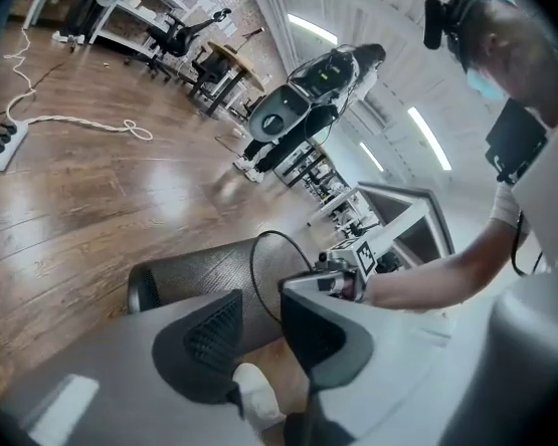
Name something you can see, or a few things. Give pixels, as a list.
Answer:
- wastebasket (200, 270)

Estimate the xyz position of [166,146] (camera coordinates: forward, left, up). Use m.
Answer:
(0.570, 0.534, 0.371)

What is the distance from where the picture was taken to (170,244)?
0.354 metres

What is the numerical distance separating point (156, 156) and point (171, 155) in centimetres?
9.1

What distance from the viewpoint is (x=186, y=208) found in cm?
47.3

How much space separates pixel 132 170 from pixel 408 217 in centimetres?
99.8

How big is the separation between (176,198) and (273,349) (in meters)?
0.656

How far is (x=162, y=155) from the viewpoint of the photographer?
1.685 feet

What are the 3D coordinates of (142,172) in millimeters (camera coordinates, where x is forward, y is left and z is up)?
(389, 464, 174)

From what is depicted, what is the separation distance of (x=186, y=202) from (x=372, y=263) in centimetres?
57.6

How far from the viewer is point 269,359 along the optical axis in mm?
431

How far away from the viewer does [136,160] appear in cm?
38.8

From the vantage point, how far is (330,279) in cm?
21.5

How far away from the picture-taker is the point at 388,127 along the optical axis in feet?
9.033

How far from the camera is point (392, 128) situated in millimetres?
2697
